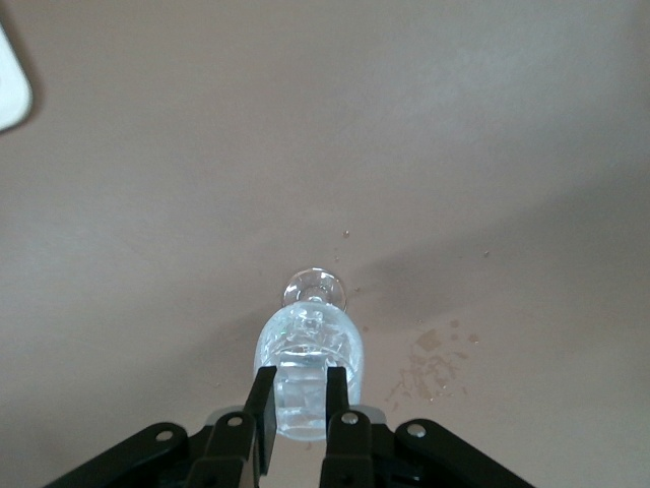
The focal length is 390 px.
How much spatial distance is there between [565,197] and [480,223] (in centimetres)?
9.2

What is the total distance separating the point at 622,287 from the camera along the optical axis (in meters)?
0.424

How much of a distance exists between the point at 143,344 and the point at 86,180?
18.5cm

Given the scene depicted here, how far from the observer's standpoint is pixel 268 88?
0.394 metres

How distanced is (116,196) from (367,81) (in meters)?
0.285

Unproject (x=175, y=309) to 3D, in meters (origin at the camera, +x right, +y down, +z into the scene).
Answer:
(-0.166, 0.070, 0.428)

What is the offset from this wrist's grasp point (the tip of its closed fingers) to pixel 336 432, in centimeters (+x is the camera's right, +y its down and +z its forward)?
(1.3, -0.7, -5.4)

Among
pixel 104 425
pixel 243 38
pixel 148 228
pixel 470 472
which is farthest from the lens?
pixel 104 425

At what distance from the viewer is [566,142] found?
1.318ft

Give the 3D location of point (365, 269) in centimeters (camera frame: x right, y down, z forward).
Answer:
(4.0, 2.6, 42.2)

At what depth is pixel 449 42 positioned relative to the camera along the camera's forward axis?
387 millimetres

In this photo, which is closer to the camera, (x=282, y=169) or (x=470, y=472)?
(x=470, y=472)

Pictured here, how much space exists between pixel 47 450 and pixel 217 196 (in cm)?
36.1

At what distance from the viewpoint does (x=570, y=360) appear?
1.434 ft

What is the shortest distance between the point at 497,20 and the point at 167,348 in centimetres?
48.4

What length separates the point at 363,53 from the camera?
38.9cm

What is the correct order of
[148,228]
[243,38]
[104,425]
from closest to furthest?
[243,38], [148,228], [104,425]

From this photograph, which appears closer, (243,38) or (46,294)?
(243,38)

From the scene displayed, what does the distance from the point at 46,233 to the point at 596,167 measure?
58.5cm

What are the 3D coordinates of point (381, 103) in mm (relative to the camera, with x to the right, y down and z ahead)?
(55, -144, 396)

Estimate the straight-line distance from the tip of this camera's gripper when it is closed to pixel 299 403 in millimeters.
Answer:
20

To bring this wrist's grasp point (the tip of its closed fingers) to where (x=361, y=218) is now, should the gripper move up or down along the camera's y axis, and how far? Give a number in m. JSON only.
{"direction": "up", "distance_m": 0.089}

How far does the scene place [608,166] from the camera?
0.405 meters

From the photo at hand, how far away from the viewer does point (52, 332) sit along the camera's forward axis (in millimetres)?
432

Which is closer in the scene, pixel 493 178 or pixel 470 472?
pixel 470 472

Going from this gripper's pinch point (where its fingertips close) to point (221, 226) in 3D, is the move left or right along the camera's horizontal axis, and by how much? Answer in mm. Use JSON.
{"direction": "left", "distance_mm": 100}

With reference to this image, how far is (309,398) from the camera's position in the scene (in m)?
0.180
